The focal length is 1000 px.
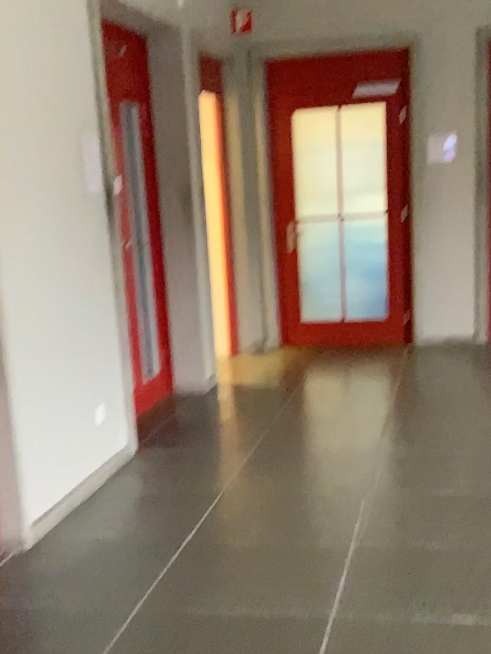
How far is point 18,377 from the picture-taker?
418 centimetres

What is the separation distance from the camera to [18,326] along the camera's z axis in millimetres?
4218

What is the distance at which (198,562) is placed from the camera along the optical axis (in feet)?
12.7

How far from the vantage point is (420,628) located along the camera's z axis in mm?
3174

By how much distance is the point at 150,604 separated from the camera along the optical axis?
3472 millimetres

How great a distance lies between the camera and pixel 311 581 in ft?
11.8

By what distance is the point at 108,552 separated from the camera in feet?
13.3
